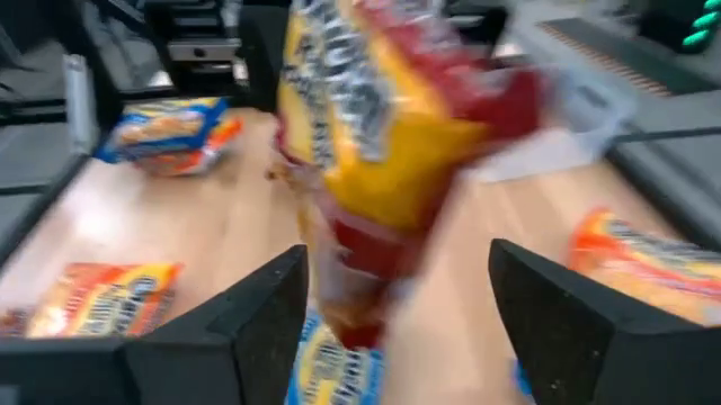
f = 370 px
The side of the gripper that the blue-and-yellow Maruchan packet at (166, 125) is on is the left.
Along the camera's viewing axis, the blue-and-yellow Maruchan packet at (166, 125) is 46 cm out.
